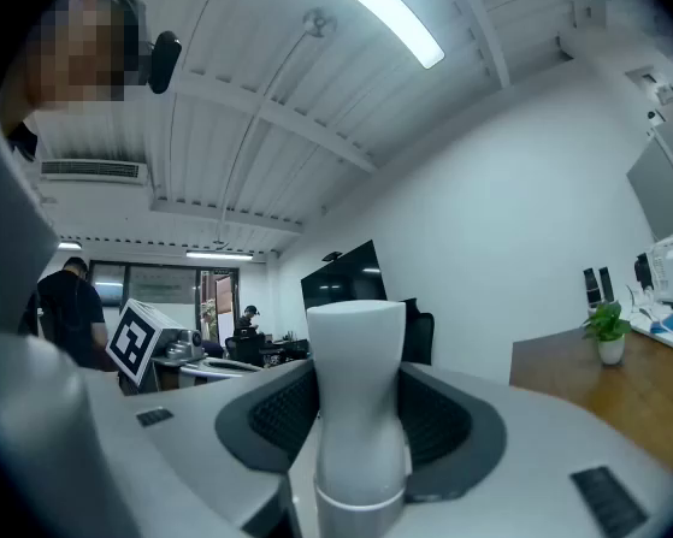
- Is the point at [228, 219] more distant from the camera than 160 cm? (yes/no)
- yes
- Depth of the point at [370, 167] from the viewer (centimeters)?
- roughly 192.3 cm
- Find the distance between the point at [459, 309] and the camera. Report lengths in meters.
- roughly 1.207 m
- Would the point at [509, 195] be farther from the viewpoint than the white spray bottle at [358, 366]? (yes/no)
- yes
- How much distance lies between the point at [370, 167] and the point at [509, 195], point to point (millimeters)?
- roughly 1469 mm
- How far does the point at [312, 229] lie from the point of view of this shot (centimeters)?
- roughly 303.8 cm
